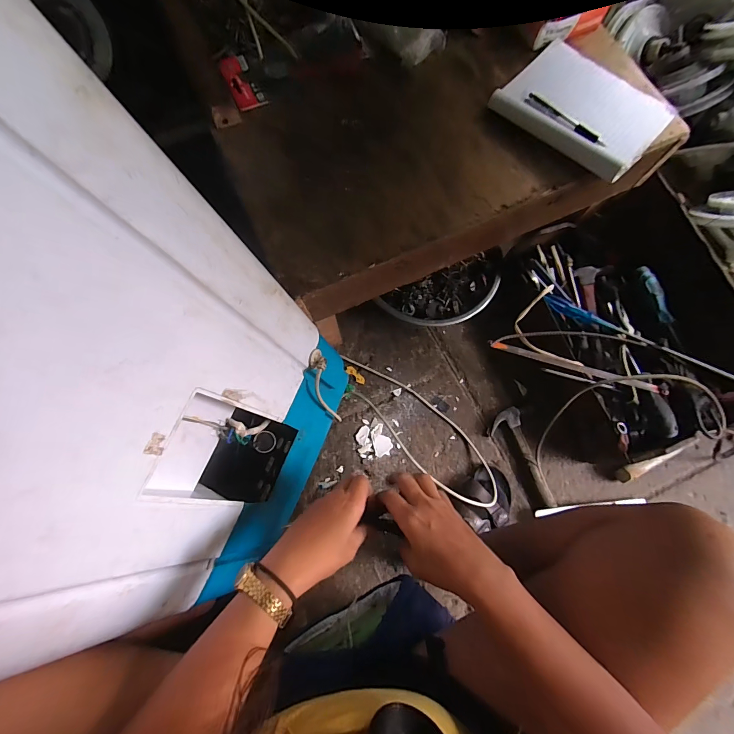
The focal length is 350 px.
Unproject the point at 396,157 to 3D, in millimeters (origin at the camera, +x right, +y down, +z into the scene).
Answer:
(43, -310, 524)

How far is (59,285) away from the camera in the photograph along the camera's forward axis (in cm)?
21.5

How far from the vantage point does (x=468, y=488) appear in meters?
0.708

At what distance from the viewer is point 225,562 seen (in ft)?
1.443

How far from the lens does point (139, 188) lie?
24.0cm

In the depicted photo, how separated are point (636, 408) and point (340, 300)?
57.3cm

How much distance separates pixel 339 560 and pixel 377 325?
0.545 meters

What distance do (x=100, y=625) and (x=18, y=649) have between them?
6.1 centimetres

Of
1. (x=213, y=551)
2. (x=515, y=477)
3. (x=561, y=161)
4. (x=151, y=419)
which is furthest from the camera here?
(x=515, y=477)

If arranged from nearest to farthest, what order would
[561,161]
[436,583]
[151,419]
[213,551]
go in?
[151,419] → [436,583] → [213,551] → [561,161]

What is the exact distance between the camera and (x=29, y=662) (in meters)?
0.260

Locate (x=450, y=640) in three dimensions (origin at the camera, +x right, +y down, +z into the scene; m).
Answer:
(0.097, 0.319, 0.413)

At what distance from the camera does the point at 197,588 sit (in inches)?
16.11

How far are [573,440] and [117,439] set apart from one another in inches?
31.37

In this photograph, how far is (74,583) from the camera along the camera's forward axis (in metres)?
0.273

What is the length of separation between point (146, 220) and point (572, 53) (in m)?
0.681

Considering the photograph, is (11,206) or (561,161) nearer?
(11,206)

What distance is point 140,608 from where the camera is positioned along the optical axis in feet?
1.110

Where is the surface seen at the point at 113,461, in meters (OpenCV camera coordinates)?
(-0.196, 0.073, 0.273)

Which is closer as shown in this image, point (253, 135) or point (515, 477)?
point (253, 135)

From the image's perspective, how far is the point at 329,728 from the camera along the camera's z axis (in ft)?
0.950

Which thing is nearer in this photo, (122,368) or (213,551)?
(122,368)

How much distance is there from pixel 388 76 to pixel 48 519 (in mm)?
684
